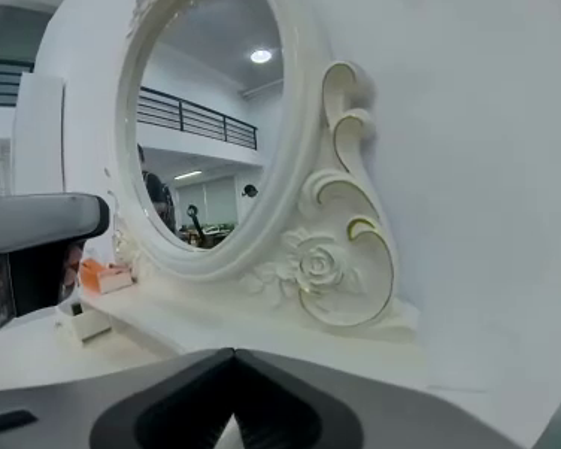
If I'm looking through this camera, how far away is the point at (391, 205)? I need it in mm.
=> About 252 mm
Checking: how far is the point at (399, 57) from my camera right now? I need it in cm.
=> About 22.5 cm
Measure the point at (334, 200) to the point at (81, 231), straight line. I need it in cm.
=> About 23.3 cm
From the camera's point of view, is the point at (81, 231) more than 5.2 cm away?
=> Yes
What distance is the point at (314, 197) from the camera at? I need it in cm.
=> About 25.8 cm
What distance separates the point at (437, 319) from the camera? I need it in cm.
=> About 23.5 cm
